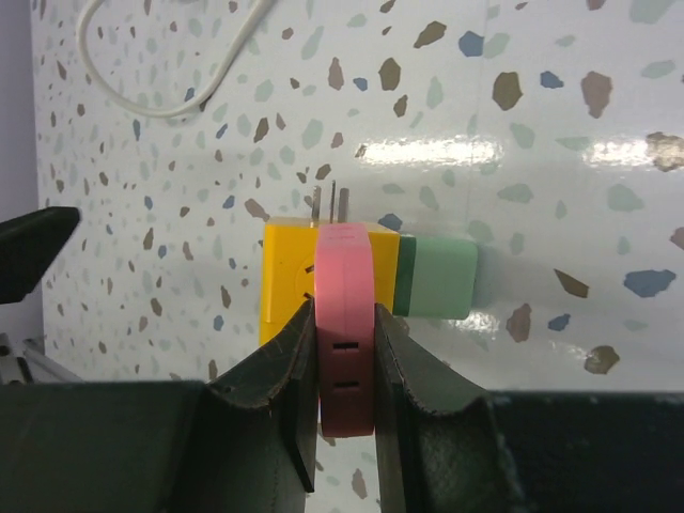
Q1. How far does the camera sit from the green plug @ (x=437, y=278)?
A. 10.1 cm B. 20.6 cm C. 14.5 cm D. 29.5 cm
A1. B

Q2. Which of pixel (x=513, y=157) and the cube @ (x=288, y=273) is at the greater distance from the camera?
A. the cube @ (x=288, y=273) B. pixel (x=513, y=157)
A2. B

Q3. how far past pixel (x=381, y=315) is pixel (x=41, y=89), depth-wise
A. 40.2 cm B. 87.1 cm
A3. A

Q4. What's the depth of pixel (x=76, y=359) in this frame?
A. 7.7 cm B. 28.0 cm C. 14.7 cm D. 53.5 cm
A4. D

Q5. Given pixel (x=650, y=120) and the pink plug @ (x=344, y=310), return the one farther from the camera.
A. the pink plug @ (x=344, y=310) B. pixel (x=650, y=120)
A5. B

Q6. distance from camera to pixel (x=120, y=150)?
A. 43.0 cm B. 30.3 cm
A6. A

Q7. What distance separates pixel (x=70, y=87) from the camera?
A. 173.0 cm B. 91.5 cm C. 48.4 cm
A7. C

